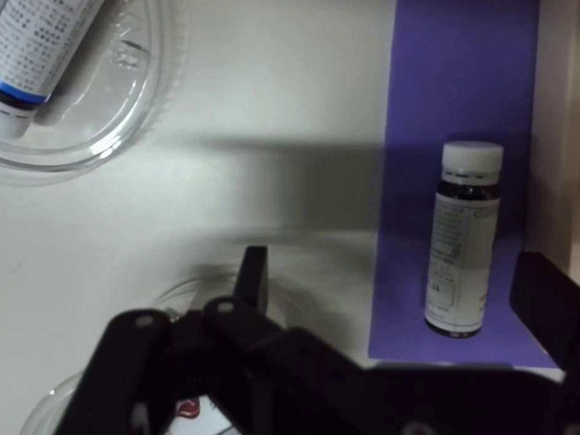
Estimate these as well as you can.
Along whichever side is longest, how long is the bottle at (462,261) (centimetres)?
7.8 cm

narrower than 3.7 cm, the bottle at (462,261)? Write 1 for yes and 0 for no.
1

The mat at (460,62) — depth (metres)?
0.177 m

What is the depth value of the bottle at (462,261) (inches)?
6.9 in

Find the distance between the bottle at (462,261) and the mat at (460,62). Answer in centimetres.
7.7 cm

